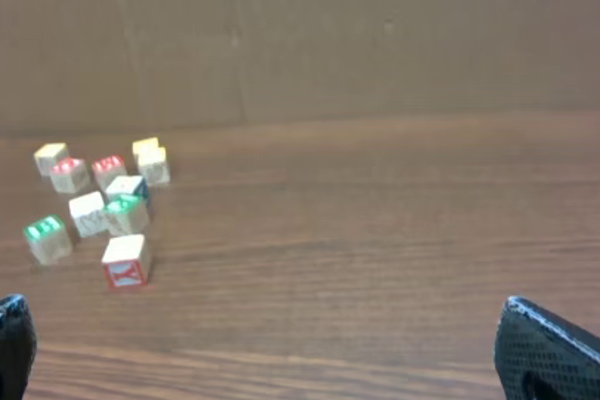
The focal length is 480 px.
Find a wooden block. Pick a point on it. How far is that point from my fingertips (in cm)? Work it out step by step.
Where the fingertips would meet: pixel (260, 322), depth ≈ 9.5 cm
Wooden block: pixel (70, 179), depth ≈ 54.5 cm
Forward = object depth − fingertip depth = 54.5 − 9.5 = 45.0 cm
Right of the fingertips ≈ -21.8 cm
Down from the fingertips ≈ 0.2 cm
Straight-line distance = √(forward² + right² + down²) = √(45.0² + (-21.8)² + 0.2²) = 50.0 cm
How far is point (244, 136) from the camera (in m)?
0.63
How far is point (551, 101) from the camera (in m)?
0.56
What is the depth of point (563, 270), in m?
0.34
